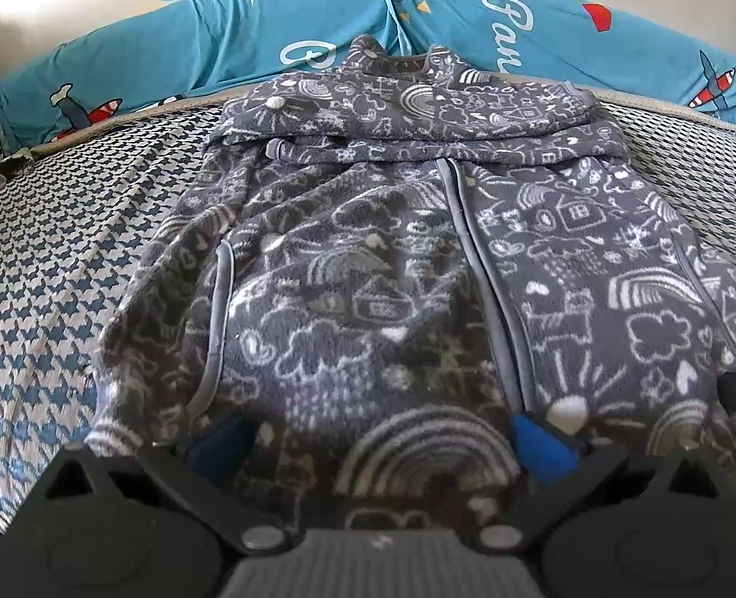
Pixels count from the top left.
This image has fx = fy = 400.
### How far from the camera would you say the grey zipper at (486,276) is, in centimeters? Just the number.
19

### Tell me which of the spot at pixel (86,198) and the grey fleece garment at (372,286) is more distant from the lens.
spot at pixel (86,198)

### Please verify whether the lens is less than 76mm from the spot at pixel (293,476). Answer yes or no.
No.

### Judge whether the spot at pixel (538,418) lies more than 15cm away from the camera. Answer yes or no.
No.

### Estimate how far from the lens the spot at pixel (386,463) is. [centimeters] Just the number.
12

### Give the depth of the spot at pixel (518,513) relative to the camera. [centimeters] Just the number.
6

